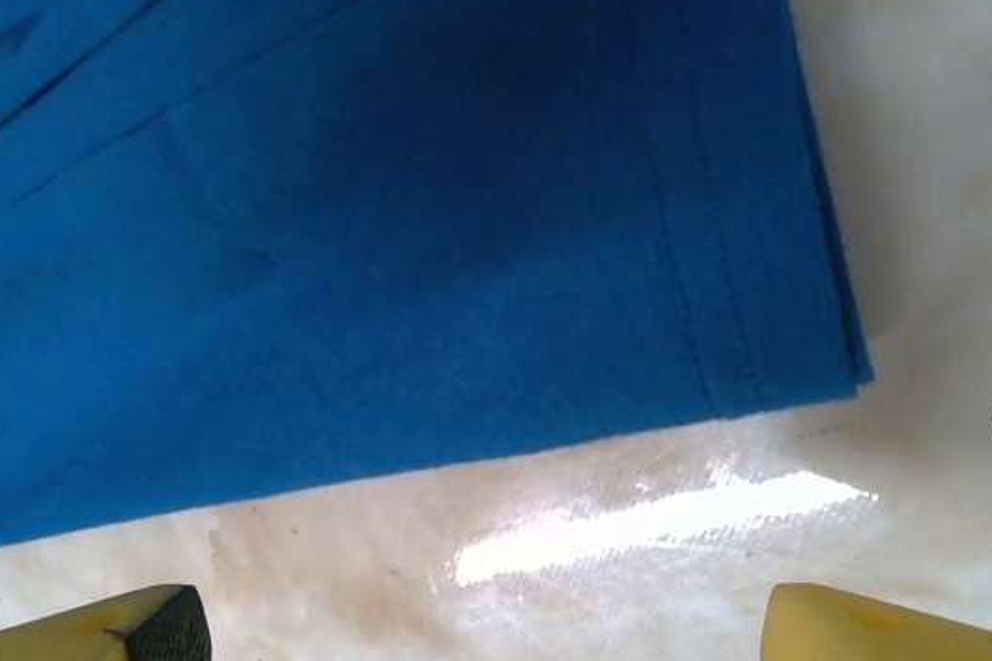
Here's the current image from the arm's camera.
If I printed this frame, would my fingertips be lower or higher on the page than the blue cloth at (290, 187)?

Lower

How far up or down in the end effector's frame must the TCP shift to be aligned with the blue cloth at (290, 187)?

Up: 4.2 centimetres

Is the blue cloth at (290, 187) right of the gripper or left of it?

Left

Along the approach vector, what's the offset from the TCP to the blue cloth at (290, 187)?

5.8 centimetres

